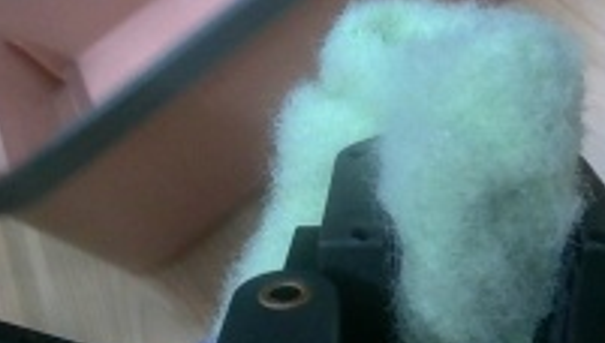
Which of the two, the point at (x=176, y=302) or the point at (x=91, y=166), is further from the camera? the point at (x=176, y=302)
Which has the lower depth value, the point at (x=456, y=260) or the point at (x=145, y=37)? the point at (x=456, y=260)
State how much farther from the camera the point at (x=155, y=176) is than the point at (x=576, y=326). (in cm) 17.8 centimeters
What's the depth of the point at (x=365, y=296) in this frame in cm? 7.6 centimeters
